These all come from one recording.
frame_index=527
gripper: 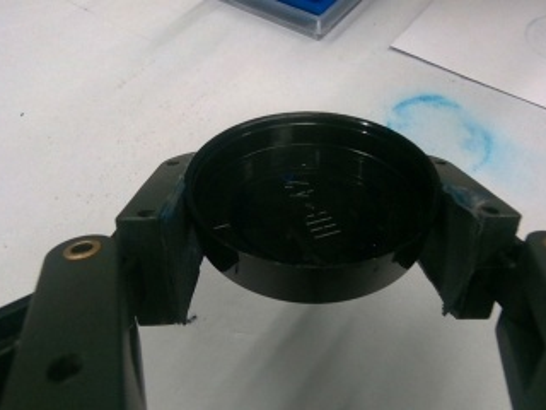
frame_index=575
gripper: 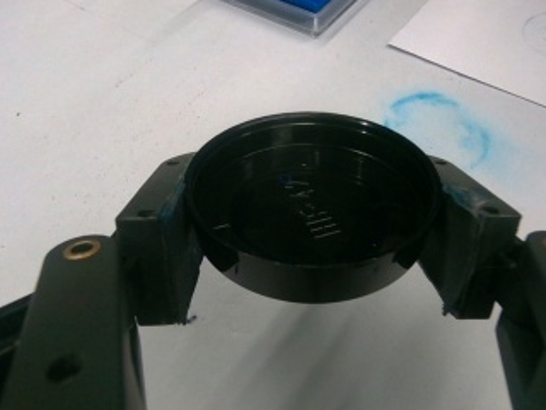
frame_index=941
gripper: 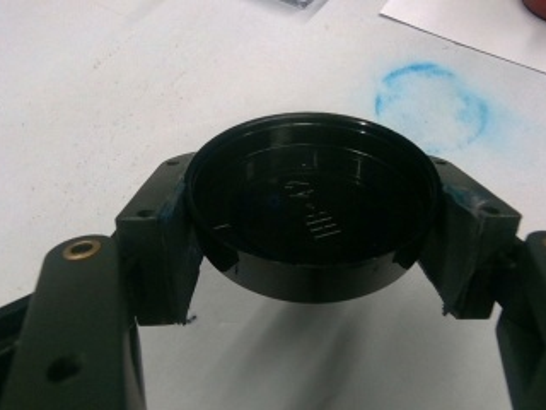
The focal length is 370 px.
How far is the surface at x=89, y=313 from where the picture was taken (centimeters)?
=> 5.7 centimeters
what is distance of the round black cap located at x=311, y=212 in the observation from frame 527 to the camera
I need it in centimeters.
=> 10.2 centimeters
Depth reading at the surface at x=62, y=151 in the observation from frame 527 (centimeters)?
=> 18.9 centimeters
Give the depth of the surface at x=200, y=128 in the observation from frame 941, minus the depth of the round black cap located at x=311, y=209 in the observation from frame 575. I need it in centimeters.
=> 6.5 centimeters
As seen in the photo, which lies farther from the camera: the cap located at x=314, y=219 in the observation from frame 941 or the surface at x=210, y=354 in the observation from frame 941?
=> The surface at x=210, y=354 in the observation from frame 941
